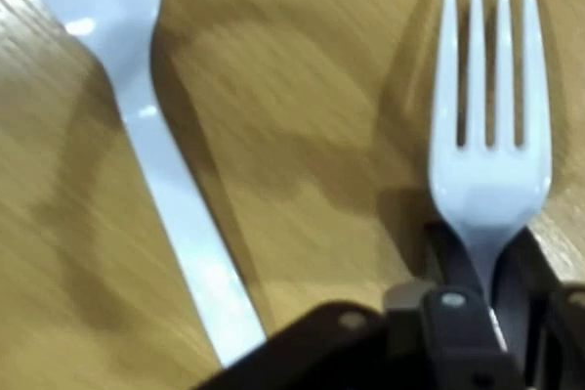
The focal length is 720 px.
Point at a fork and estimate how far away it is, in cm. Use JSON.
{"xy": [487, 177], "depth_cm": 16.2}
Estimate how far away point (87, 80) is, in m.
0.16
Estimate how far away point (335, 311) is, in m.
0.12
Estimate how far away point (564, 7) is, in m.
0.16
